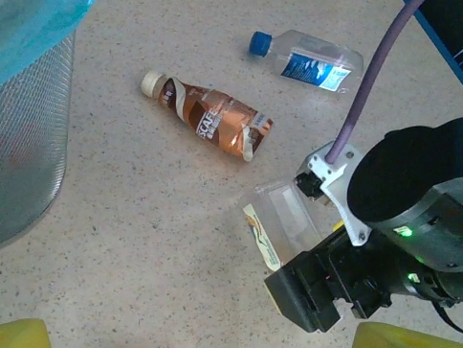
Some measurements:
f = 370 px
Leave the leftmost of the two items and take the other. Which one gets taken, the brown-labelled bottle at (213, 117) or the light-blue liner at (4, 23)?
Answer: the brown-labelled bottle
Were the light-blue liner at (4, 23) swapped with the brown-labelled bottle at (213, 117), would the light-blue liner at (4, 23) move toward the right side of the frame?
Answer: yes
